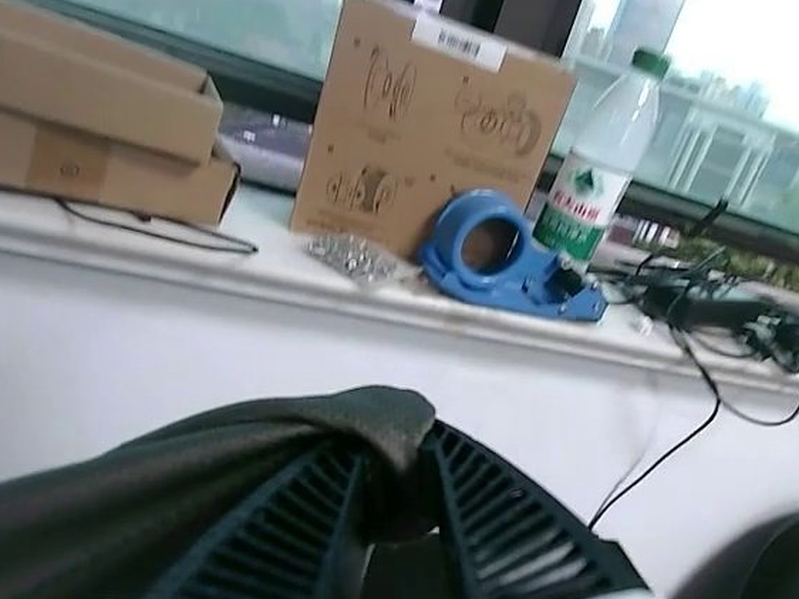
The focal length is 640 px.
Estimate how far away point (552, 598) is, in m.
0.082
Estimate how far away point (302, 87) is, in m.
0.664
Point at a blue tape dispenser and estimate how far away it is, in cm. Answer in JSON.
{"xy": [503, 256], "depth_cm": 58.0}
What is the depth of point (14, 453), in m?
0.516
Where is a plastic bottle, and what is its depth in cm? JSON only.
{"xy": [594, 162], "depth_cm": 58.3}
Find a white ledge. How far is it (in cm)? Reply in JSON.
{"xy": [201, 281], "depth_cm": 47.5}
